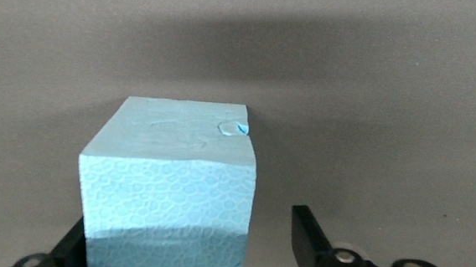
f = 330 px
### in gripper-cam coordinates, is the blue block an up move or a down move?
up

### Is the blue block left or right of the gripper, and by how much? Measure in cm. Positive means right.
-0.7

